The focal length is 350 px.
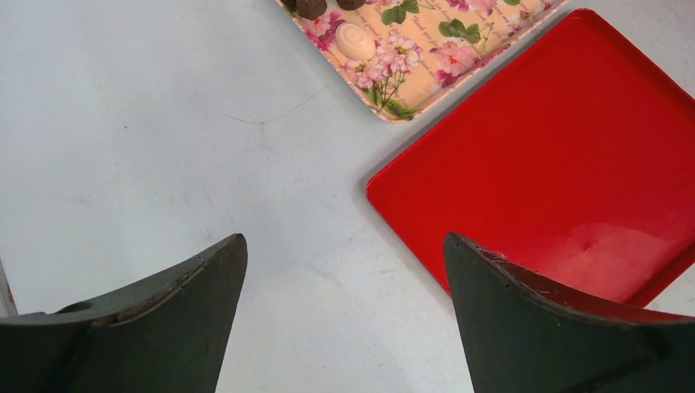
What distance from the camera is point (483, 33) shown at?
0.304 metres

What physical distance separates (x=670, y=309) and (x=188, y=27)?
0.464 meters

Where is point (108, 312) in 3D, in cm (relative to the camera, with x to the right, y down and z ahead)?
(-4.7, 2.3, 6.8)

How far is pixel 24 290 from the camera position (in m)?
0.298

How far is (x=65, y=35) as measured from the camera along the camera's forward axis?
33.6 centimetres

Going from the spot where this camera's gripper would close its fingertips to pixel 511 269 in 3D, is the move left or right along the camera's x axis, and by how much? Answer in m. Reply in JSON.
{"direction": "right", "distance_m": 0.049}

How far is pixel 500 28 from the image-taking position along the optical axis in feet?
0.997

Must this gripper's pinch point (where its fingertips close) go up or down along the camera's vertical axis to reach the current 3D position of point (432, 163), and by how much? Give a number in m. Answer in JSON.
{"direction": "up", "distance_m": 0.045}

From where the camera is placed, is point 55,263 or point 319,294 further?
point 55,263

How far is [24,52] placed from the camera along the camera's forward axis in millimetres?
336

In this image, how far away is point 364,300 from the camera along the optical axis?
0.906 feet

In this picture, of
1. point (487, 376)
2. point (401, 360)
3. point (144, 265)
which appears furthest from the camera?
point (144, 265)

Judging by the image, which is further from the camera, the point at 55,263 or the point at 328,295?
the point at 55,263

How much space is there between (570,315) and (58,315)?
96 mm

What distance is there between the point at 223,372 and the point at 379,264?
149 millimetres

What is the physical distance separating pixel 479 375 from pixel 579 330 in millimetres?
57

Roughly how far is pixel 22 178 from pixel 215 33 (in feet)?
0.716

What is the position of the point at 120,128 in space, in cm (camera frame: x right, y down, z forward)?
(-20.7, -6.2, 31.6)

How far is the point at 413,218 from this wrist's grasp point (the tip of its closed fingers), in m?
0.143

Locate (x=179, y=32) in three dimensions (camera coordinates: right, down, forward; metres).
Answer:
(-0.159, -0.155, 0.328)

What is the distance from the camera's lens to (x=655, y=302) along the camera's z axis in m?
0.260

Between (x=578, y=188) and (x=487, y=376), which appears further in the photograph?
(x=578, y=188)

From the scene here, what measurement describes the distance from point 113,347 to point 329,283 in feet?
0.727

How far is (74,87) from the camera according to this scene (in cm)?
32.6

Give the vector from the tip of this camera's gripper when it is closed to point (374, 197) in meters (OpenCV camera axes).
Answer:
(0.022, -0.017, 0.137)

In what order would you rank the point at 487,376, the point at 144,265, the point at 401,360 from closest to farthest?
1. the point at 487,376
2. the point at 401,360
3. the point at 144,265

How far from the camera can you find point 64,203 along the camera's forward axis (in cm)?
30.8
